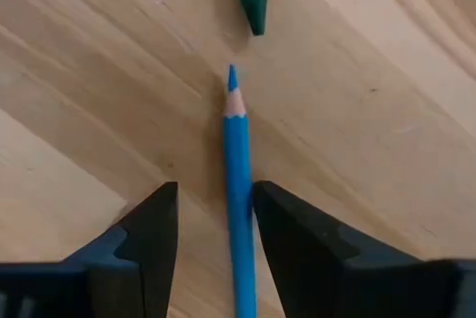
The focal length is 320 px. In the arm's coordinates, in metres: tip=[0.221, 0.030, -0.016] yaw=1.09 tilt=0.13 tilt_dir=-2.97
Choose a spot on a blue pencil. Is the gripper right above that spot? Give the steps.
Blue pencil: pixel (238, 188)
Spot straight below the gripper: (222, 194)
Offset right in the picture ≈ 0.005 m
Offset up in the picture ≈ 0.005 m
Picture right, in the arm's axes = (cos(yaw), sin(yaw)) = (cos(1.09), sin(1.09)) = (0.462, 0.887)
Picture up, in the arm's axes = (-sin(yaw), cos(yaw)) = (-0.887, 0.462)
Move = offset right × picture right + offset up × picture up = 0.005 × (0.462, 0.887) + 0.005 × (-0.887, 0.462) = (-0.002, 0.007) m
Target = tip + move = (0.221, 0.030) + (-0.002, 0.007) = (0.219, 0.037) m
Length of the move = √((-0.002)² + 0.007²) = 0.007 m
Lined up (within 0.02 m)? 0.007 < 0.02, so yes
